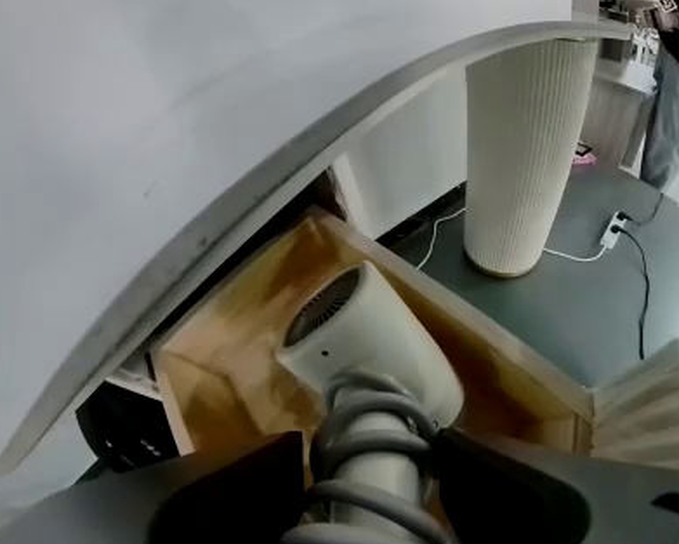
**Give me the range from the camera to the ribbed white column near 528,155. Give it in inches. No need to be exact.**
About 18 inches

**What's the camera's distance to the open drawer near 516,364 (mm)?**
About 122 millimeters

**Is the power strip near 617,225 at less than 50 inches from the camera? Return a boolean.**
True

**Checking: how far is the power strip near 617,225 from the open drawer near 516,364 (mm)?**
About 1129 millimeters

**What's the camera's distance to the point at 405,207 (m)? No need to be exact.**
About 0.94 meters

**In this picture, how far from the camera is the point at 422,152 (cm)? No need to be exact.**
About 83 centimeters

